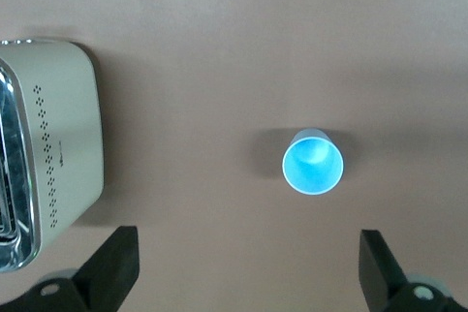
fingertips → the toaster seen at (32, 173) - 34 centimeters
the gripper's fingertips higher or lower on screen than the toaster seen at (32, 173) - lower
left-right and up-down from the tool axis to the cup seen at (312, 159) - right: 7 centimeters; down: 5 centimeters
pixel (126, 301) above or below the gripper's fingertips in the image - below
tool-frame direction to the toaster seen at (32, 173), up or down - down
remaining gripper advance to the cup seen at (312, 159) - 40 centimeters
